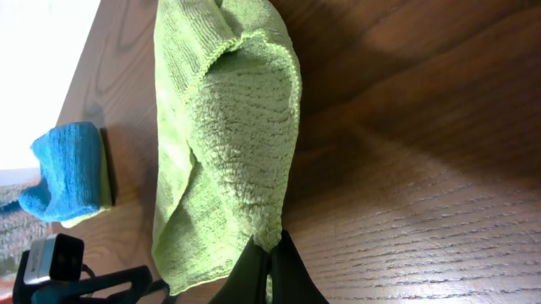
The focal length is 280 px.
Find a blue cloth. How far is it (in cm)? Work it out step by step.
Location: (62, 198)
Edge pixels: (59, 221), (60, 127)
Apparent span = √((60 − 59)² + (221 − 127)²) = 94 px
Actual span ≈ 13.9 cm
Distance from the camera = focal length × actual span / apparent span = 280 × 13.9 / 94 = 41.4 cm
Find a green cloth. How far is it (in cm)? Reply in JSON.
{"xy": [228, 75], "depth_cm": 13.4}
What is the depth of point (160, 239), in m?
0.27
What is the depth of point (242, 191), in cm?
9.8
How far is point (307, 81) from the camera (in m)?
0.17
